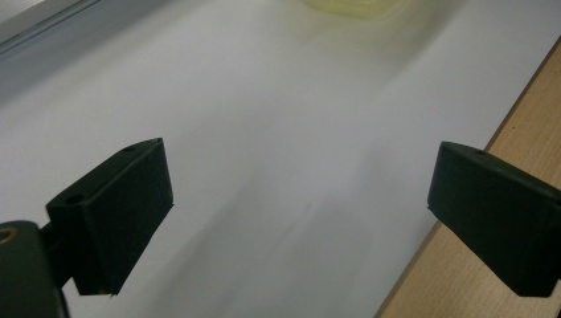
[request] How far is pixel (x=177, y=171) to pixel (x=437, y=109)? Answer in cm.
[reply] 13.6 cm
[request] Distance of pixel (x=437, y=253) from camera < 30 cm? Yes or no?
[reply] Yes
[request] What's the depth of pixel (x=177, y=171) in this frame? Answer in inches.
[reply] 5.4 in
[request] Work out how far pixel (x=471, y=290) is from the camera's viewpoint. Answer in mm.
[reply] 110 mm
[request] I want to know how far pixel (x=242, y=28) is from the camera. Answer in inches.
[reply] 7.2 in
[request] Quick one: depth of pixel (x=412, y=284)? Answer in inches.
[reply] 4.4 in
